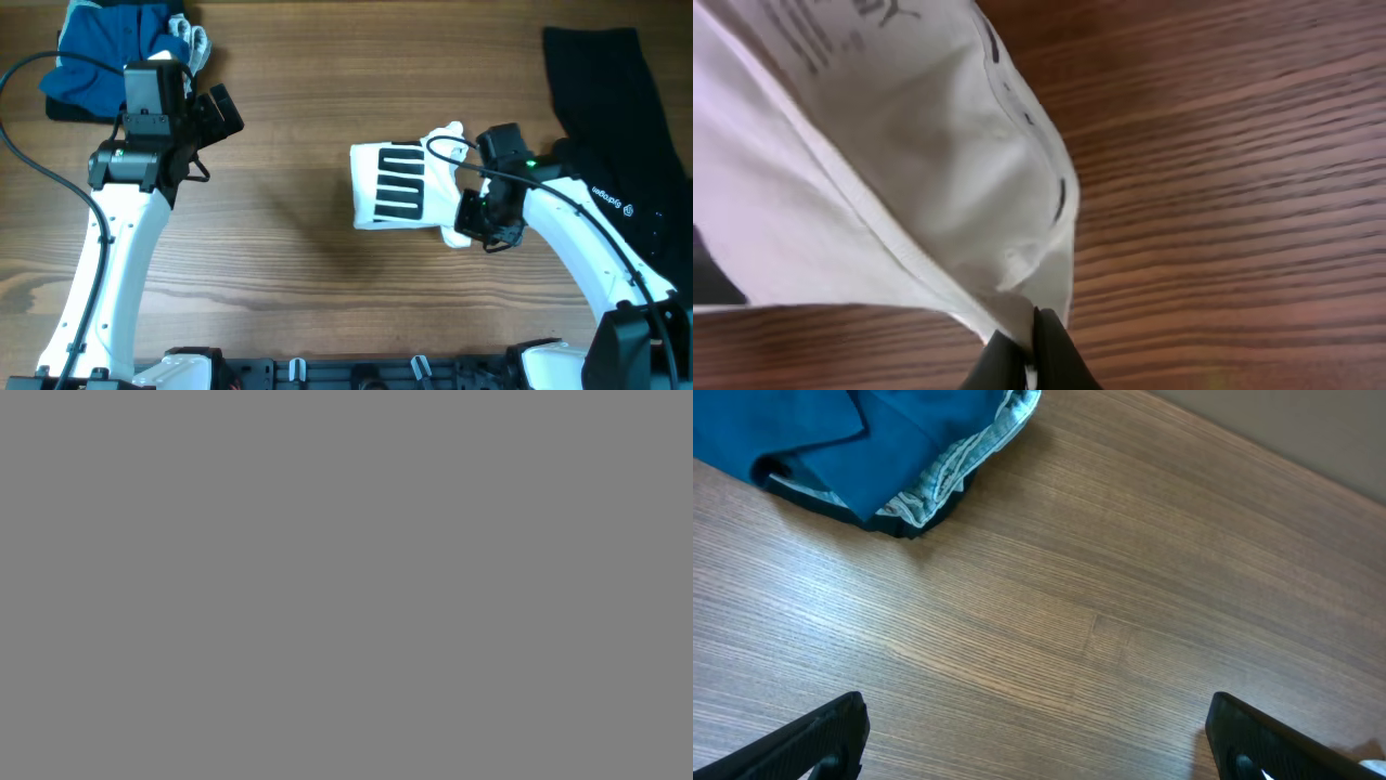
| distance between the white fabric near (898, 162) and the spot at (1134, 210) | 4.0 inches |
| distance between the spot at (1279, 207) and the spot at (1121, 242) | 2.5 inches |
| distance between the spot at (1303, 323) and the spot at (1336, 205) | 2.6 inches |
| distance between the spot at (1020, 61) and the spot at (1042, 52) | 0.3 inches |
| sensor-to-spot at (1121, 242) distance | 6.1 inches |
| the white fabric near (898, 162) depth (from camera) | 5.9 inches |
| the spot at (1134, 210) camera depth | 5.8 inches |
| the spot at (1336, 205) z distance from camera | 5.4 inches |
